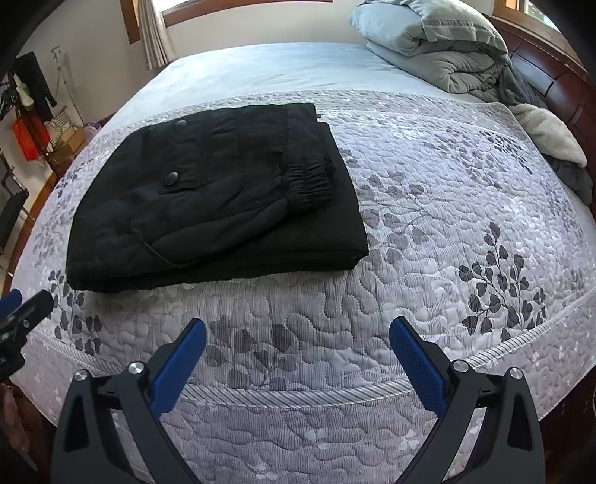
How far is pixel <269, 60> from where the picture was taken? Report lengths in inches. 26.0 in.
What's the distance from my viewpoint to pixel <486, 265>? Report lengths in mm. 205 mm.
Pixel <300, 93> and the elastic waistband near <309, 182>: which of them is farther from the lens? Pixel <300, 93>.
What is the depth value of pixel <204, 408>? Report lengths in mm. 154 mm.
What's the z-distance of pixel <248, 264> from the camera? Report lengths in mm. 196 mm.
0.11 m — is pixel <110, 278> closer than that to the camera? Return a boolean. False
